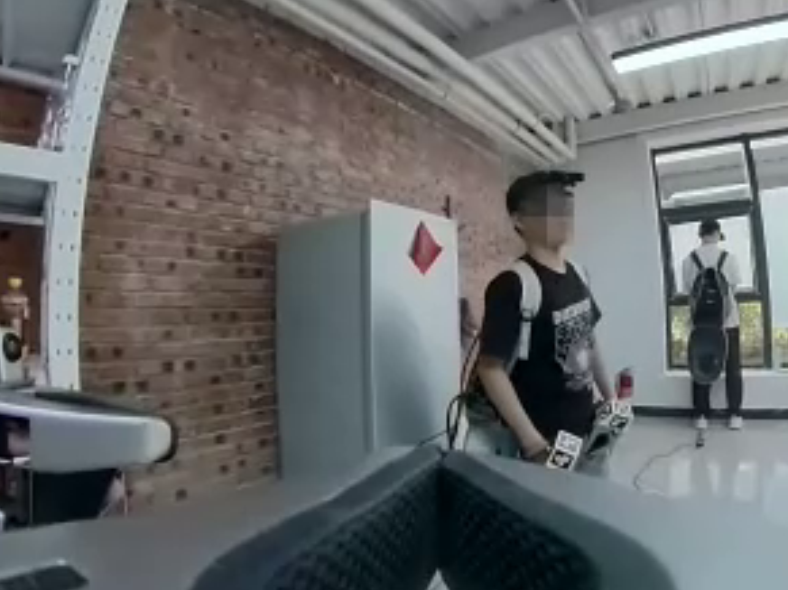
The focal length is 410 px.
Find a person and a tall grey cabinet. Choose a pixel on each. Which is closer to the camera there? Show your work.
Person: pixel (553, 318), depth: about 107.2 cm
Tall grey cabinet: pixel (361, 328), depth: about 121.6 cm
Depths: 107.2 < 121.6
Closer to the camera: person
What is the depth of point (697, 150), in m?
3.480
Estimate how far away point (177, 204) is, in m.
1.264
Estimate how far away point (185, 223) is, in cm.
128.7
